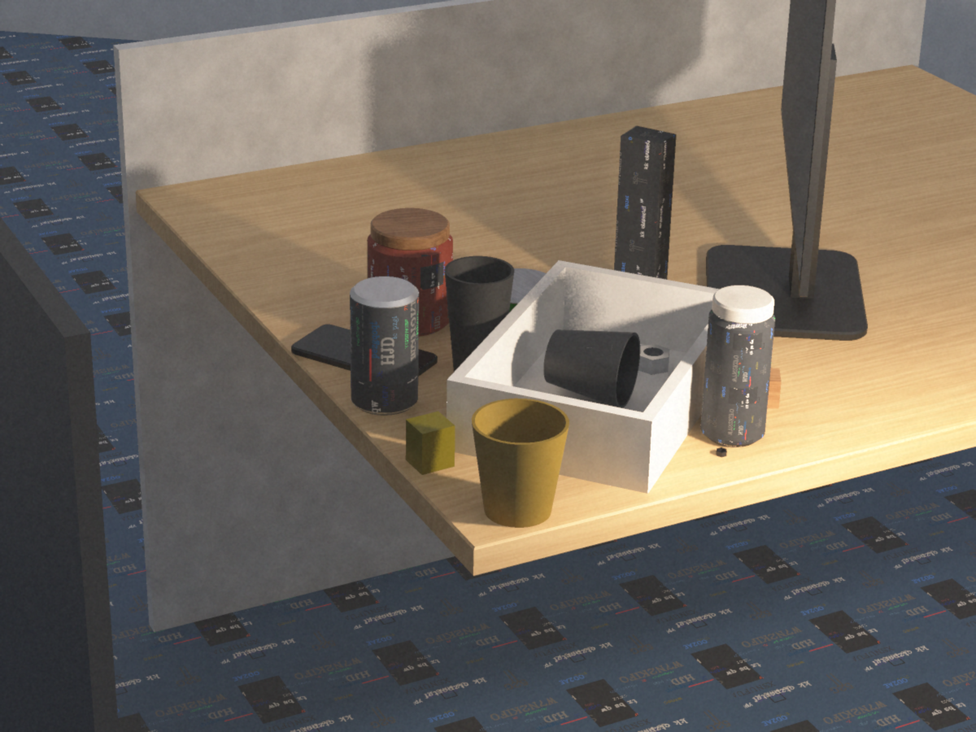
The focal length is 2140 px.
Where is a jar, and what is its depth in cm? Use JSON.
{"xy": [414, 258], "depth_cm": 218.6}
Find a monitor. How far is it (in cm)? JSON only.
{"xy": [803, 143], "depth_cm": 211.7}
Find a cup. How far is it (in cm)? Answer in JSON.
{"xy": [594, 363], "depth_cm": 205.7}
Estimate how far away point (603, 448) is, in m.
1.948
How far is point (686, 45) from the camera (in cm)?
286.4
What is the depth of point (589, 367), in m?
2.059
